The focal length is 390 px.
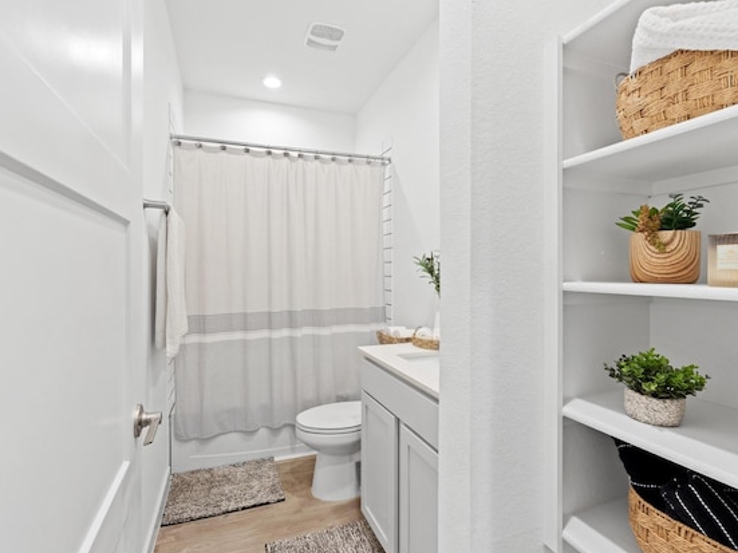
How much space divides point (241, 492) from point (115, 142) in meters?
2.15

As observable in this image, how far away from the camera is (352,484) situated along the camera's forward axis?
216 cm

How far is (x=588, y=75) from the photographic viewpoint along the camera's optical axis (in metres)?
1.01

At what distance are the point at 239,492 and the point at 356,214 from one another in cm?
191

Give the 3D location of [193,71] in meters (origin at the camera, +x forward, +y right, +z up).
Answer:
(2.58, -1.19, 1.39)

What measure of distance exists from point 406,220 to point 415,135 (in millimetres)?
517

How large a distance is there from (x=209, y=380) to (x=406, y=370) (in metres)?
1.54

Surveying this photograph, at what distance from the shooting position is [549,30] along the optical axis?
3.16 feet

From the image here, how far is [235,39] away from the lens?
7.39ft

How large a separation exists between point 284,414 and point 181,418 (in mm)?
655

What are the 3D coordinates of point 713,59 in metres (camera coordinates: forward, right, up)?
(0.73, 0.61, 0.39)

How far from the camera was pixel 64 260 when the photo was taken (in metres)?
0.49

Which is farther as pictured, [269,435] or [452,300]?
[269,435]

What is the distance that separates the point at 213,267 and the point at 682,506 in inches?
92.8

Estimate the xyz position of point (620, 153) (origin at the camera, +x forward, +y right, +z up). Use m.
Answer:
(0.83, 0.51, 0.25)

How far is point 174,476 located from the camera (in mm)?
2370

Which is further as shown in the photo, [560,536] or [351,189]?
[351,189]

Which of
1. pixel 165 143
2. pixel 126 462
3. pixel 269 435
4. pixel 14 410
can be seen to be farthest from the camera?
pixel 269 435

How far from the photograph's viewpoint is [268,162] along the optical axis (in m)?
2.58

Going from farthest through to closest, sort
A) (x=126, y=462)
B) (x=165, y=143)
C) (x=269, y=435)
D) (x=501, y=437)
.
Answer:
1. (x=269, y=435)
2. (x=165, y=143)
3. (x=501, y=437)
4. (x=126, y=462)

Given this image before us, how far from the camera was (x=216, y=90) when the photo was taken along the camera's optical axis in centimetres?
284

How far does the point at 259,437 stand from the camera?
8.62 feet
